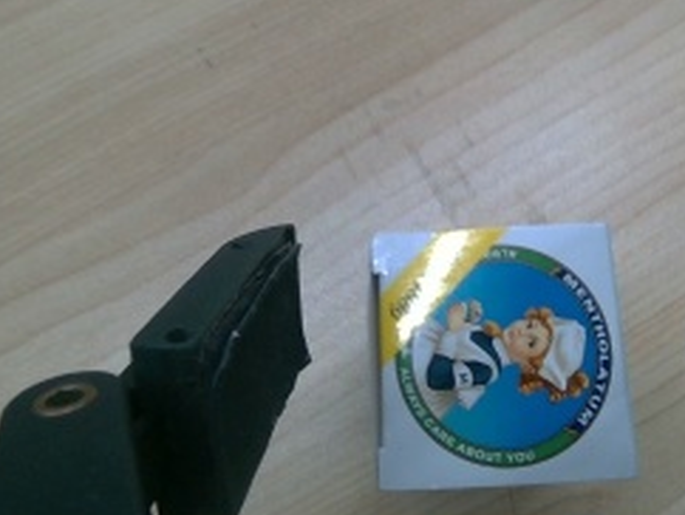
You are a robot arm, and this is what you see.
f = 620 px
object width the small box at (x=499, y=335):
4 centimetres
